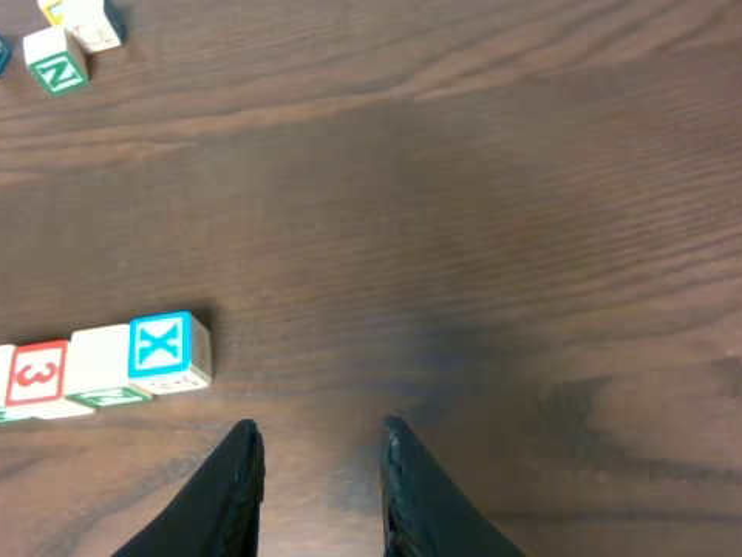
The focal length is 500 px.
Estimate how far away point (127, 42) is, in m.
0.375
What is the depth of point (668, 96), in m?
0.280
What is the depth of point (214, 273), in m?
0.277
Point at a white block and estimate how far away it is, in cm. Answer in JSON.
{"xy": [96, 30], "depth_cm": 35.8}
